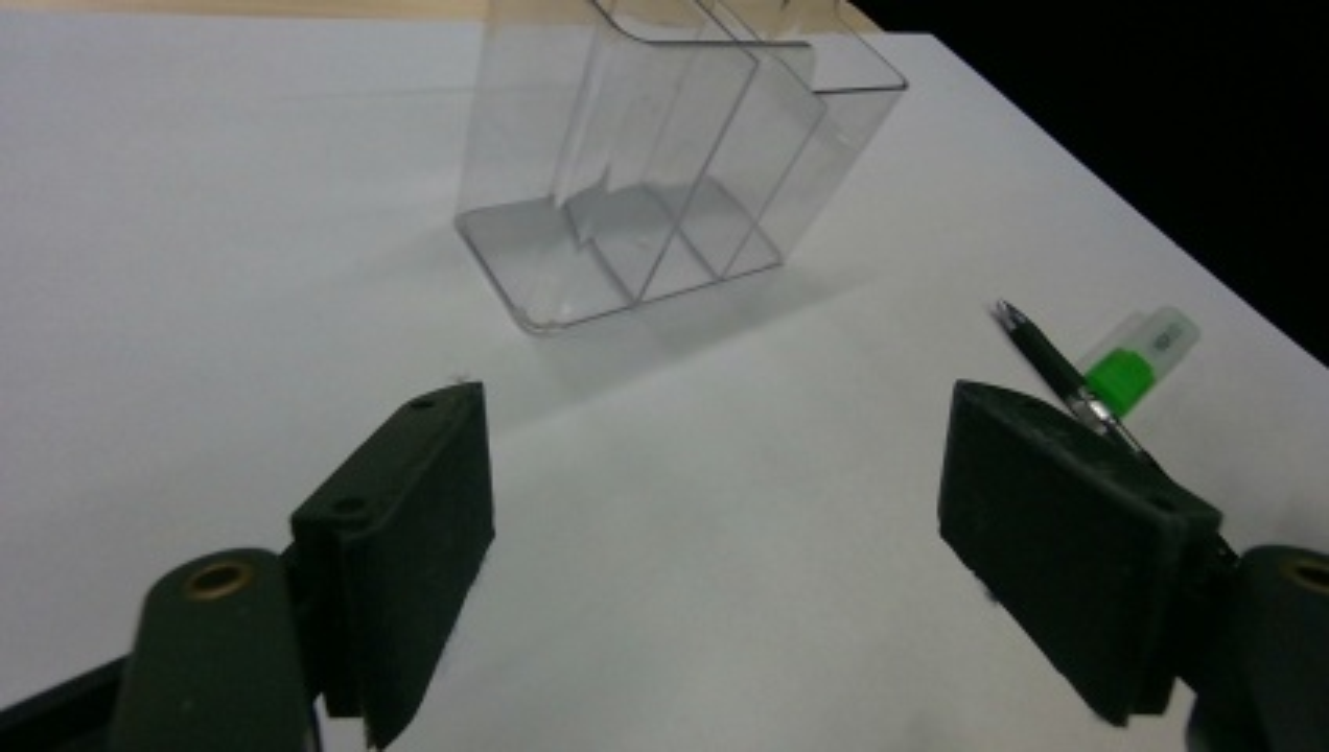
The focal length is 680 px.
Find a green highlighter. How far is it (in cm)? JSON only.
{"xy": [1136, 361], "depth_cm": 31.5}
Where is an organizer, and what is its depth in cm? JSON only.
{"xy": [675, 117], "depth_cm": 16.8}
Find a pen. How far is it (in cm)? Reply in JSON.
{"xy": [1032, 339], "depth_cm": 30.9}
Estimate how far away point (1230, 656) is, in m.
0.062
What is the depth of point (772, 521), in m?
0.206
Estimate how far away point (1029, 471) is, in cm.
8.2
